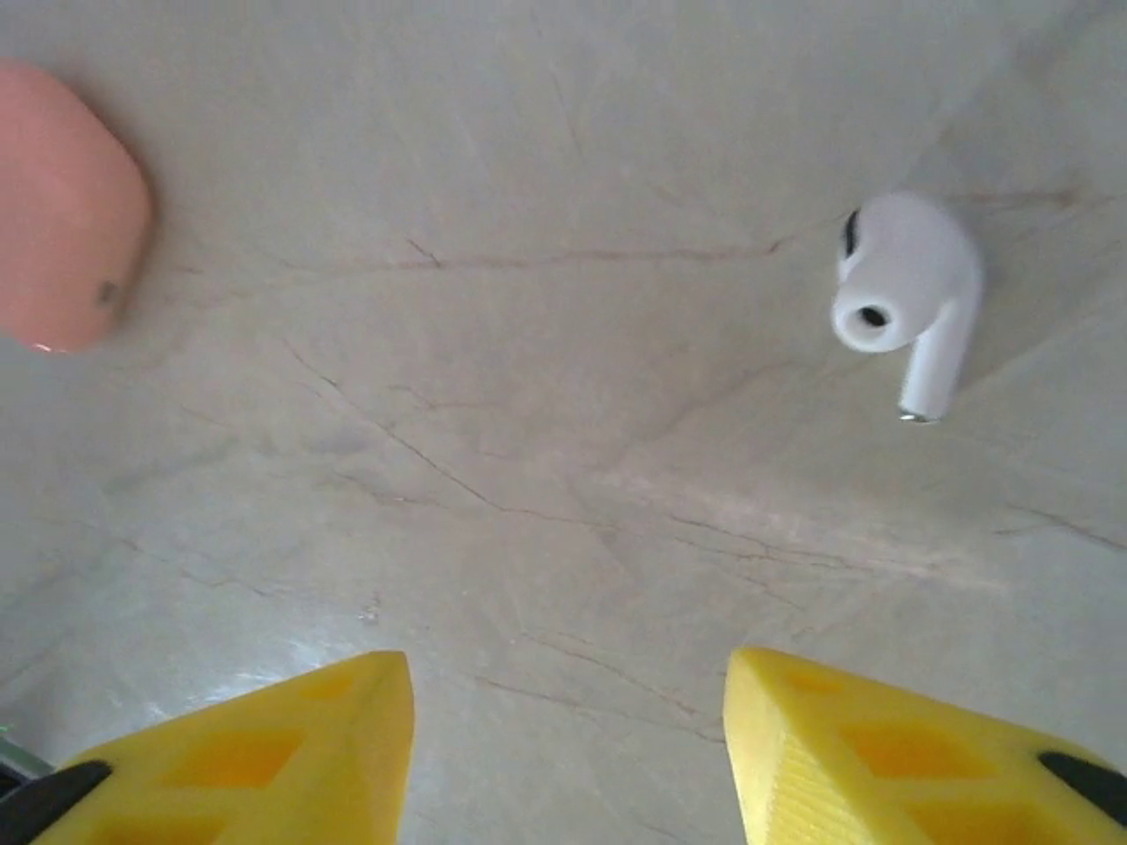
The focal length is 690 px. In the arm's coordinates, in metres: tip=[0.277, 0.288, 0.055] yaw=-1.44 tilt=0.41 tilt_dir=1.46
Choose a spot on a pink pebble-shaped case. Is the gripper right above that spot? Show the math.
Pink pebble-shaped case: pixel (76, 206)
Spot straight below the gripper: (656, 532)
Offset right in the picture ~ -0.117 m
Offset up in the picture ~ 0.059 m
Picture right, in the arm's axes = (cos(yaw), sin(yaw)) = (cos(-1.44), sin(-1.44)) = (0.130, -0.991)
Picture up, in the arm's axes = (-sin(yaw), cos(yaw)) = (0.991, 0.130)
Move = offset right * picture right + offset up * picture up = -0.117 * (0.130, -0.991) + 0.059 * (0.991, 0.130) = (0.043, 0.124) m
Target = tip + move = (0.277, 0.288) + (0.043, 0.124) = (0.320, 0.412) m
Length of the move = sqrt(0.043**2 + 0.124**2) = 0.131 m
Lined up (within 0.02 m)? 0.131 >= 0.02, so no
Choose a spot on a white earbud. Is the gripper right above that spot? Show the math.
White earbud: pixel (909, 268)
Spot straight below the gripper: (656, 532)
Offset right in the picture ~ 0.035 m
Offset up in the picture ~ 0.052 m
Picture right, in the arm's axes = (cos(yaw), sin(yaw)) = (cos(-1.44), sin(-1.44)) = (0.130, -0.991)
Picture up, in the arm's axes = (-sin(yaw), cos(yaw)) = (0.991, 0.130)
Move = offset right * picture right + offset up * picture up = 0.035 * (0.130, -0.991) + 0.052 * (0.991, 0.130) = (0.056, -0.028) m
Target = tip + move = (0.277, 0.288) + (0.056, -0.028) = (0.333, 0.260) m
Length of the move = sqrt(0.056**2 + (-0.028)**2) = 0.063 m
Lined up (within 0.02 m)? 0.063 >= 0.02, so no
